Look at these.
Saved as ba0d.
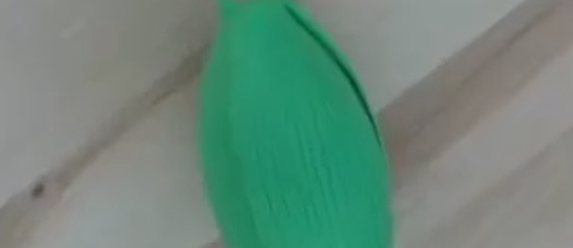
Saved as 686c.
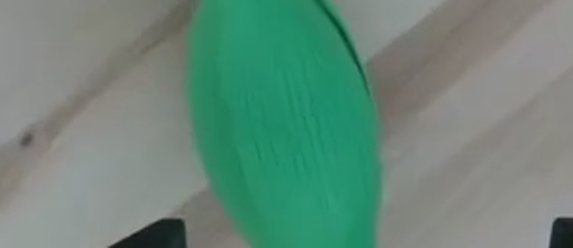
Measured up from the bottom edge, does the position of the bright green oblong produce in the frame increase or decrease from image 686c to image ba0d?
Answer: decrease
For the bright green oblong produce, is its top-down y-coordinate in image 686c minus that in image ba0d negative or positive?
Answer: negative
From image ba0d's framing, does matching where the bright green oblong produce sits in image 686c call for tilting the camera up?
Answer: no
